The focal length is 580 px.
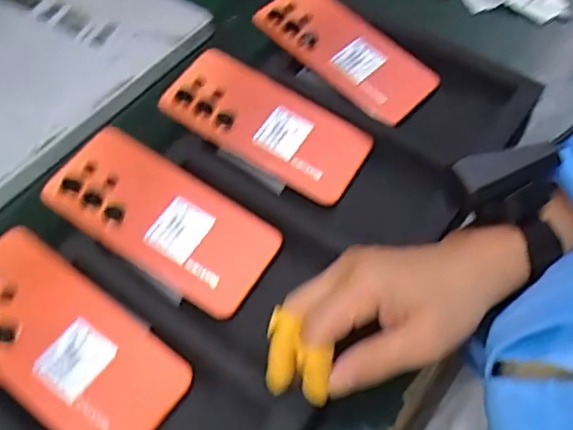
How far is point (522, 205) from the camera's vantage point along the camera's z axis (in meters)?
0.356

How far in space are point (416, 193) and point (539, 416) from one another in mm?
232

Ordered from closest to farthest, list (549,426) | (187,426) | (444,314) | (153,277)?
(549,426)
(444,314)
(187,426)
(153,277)

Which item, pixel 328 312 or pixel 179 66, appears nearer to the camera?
pixel 328 312

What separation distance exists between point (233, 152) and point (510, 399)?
11.56 inches

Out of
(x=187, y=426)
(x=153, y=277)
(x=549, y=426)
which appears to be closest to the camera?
(x=549, y=426)

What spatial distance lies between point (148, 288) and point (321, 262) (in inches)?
5.02

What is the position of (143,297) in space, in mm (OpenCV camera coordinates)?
(-102, 58, 412)

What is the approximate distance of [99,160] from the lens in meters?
0.440

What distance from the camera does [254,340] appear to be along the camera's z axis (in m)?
0.397

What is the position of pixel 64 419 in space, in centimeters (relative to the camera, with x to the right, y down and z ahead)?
(-13.8, 12.7, 36.1)

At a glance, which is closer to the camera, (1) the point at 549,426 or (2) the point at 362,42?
(1) the point at 549,426

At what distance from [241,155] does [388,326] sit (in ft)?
0.689

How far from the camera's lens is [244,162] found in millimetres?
481

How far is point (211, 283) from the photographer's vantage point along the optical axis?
420 millimetres

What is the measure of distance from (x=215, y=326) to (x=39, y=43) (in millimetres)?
330

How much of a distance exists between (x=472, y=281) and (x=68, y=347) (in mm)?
259

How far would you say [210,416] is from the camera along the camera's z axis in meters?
0.365

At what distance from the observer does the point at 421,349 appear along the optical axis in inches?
12.75

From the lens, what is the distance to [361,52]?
553mm

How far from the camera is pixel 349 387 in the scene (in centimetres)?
33.3

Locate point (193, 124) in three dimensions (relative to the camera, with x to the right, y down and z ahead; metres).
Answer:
(-0.078, -0.075, 0.485)

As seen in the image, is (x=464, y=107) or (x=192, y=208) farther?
(x=464, y=107)
